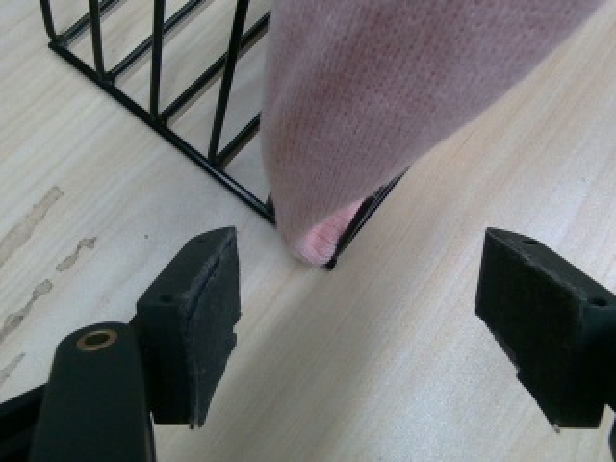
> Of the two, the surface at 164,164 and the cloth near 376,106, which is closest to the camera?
the cloth near 376,106
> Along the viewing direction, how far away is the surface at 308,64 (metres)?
roughly 0.079 metres
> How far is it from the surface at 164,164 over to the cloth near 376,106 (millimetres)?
roughly 127 millimetres
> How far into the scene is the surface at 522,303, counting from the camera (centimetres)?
roughly 8.4 centimetres
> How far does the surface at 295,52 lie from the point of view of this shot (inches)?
roughly 3.2 inches
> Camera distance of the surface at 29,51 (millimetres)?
roughly 196 millimetres
